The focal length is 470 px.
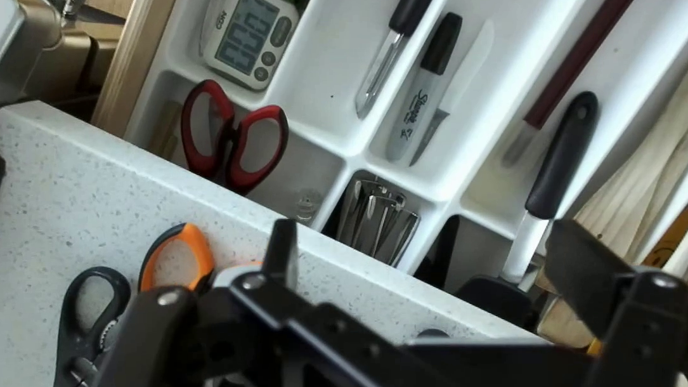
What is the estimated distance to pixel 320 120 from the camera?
16.68 inches

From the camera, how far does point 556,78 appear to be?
0.42 metres

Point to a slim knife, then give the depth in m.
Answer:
(473, 59), 0.420 m

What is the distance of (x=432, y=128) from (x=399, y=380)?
15.06 inches

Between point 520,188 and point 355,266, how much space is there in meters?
0.21

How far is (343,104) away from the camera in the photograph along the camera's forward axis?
42.0 centimetres

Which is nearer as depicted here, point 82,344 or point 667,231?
point 82,344

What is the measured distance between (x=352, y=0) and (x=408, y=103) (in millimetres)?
101

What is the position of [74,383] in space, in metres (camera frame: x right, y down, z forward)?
(-0.192, 0.135, 0.329)

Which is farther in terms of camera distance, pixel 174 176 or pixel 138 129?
pixel 138 129

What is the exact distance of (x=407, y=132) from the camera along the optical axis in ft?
1.41

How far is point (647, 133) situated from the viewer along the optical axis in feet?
1.43

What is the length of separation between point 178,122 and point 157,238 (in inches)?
5.65

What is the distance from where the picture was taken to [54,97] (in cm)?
33.3

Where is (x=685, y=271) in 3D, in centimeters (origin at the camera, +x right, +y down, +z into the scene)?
(31.7, 7.2, 44.3)

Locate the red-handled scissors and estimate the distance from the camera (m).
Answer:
(233,157), 0.402 m

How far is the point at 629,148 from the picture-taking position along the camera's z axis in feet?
1.43

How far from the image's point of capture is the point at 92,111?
0.37m

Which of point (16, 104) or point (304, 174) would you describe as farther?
point (304, 174)

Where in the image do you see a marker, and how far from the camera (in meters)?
(421, 100), 0.420 meters
